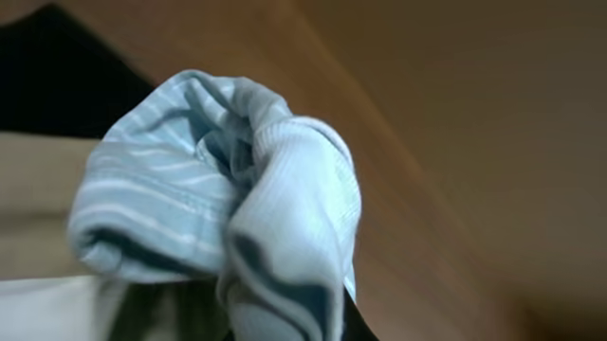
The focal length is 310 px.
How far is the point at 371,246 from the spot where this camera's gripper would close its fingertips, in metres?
0.310

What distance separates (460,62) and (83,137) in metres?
0.436

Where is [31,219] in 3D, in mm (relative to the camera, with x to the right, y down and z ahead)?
(-140, 25, 157)

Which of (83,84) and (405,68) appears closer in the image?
(83,84)

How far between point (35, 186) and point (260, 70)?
234 mm

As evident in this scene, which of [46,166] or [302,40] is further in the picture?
[302,40]

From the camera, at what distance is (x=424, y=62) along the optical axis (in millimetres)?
433

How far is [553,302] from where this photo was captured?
2.507 feet

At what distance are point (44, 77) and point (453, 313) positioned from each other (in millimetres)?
577

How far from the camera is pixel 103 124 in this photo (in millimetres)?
205

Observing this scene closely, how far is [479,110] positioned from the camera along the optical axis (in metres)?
0.459

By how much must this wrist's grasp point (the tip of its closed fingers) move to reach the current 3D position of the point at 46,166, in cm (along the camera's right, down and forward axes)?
(-14.4, -3.6, 7.6)

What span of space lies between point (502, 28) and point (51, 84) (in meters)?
0.456

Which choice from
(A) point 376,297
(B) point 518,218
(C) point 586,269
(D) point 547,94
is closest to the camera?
(A) point 376,297

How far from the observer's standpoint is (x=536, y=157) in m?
0.487

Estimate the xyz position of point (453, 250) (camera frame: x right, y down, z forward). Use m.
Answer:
(0.272, 0.145, 0.556)

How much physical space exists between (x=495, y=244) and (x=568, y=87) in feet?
1.296

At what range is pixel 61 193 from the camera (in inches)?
6.58

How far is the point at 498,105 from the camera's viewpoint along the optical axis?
0.444m

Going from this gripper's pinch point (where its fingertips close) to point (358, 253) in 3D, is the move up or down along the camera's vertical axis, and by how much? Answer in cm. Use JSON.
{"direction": "down", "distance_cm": 6.4}

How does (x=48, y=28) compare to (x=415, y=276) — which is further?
(x=415, y=276)

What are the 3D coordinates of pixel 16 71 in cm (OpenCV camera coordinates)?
(-17.3, -6.0, 18.4)

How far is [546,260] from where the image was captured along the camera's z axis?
65.9 centimetres

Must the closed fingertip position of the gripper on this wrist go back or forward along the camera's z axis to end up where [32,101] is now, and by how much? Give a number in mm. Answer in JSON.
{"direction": "forward", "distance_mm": 89}

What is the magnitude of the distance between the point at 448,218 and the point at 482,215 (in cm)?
9.5

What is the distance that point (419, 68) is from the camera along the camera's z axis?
44.1 cm

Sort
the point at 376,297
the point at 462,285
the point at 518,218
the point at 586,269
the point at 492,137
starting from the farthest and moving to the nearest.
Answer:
the point at 586,269 → the point at 518,218 → the point at 492,137 → the point at 376,297 → the point at 462,285
